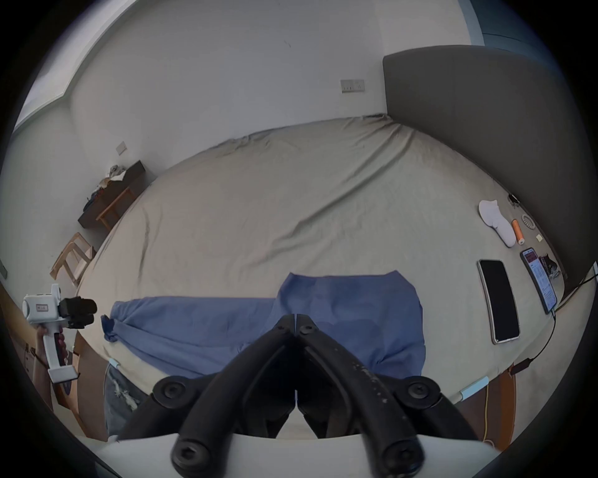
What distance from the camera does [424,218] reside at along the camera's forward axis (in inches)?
12.20

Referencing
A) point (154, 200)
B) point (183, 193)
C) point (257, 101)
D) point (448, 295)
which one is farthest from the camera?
point (257, 101)

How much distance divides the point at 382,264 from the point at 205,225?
0.437 meters

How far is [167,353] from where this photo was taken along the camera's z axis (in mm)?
193

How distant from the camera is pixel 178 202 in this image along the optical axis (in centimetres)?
61.4

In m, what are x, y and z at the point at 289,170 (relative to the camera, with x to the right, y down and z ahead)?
(-0.032, -0.231, 0.565)

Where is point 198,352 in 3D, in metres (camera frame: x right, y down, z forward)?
(-0.149, 0.168, 0.200)

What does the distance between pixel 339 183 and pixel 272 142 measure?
64.3 centimetres

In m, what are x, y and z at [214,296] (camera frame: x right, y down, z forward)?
(-0.150, 0.102, 0.282)

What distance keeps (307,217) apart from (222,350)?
0.297 m

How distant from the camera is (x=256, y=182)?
0.554 meters

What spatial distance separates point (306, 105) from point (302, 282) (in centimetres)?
129.2

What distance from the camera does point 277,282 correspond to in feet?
0.925

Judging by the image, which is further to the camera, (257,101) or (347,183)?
(257,101)

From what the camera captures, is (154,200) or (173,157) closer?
(154,200)

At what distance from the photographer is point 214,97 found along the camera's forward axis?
94.1cm

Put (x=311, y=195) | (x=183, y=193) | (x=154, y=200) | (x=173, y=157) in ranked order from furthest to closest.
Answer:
(x=173, y=157)
(x=154, y=200)
(x=183, y=193)
(x=311, y=195)

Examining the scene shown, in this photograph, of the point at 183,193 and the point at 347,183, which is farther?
the point at 183,193

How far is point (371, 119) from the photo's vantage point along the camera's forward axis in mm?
967

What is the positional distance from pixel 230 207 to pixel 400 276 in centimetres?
44.7

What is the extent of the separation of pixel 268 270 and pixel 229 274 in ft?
0.259

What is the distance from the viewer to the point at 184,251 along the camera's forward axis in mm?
386

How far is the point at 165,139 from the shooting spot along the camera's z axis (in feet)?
3.613
